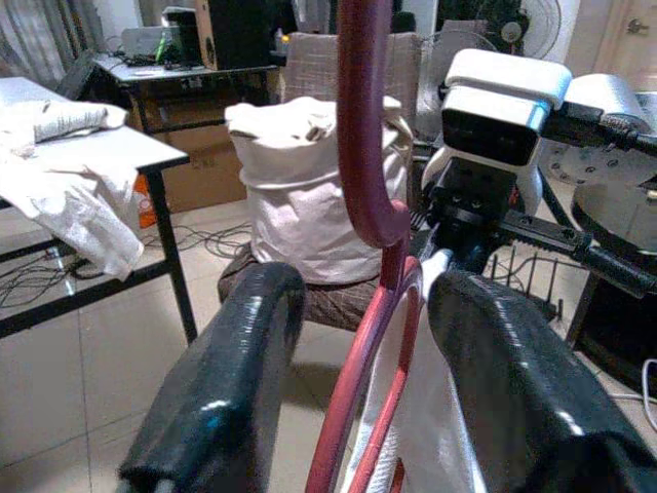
**Question:** What depth would a depth sensor at the camera report for point (491, 141) (cm)? Digits only.
**Answer:** 16.9

**Question:** What's the distance to point (346, 158) from the camera position (cm)? Digits only.
**Answer:** 7.0

**Question:** Estimate the distance from the camera to point (410, 82). Answer in cm. Digits only.
**Answer:** 94.5

**Question:** point (45, 103) vs point (454, 118), which is further away
**Answer:** point (45, 103)

**Question:** What's the distance from my viewpoint to point (509, 190) (cm)? Digits only.
**Answer:** 19.5

**Question:** Find the depth of point (350, 152). Answer in cm. Digits only.
**Answer:** 7.0

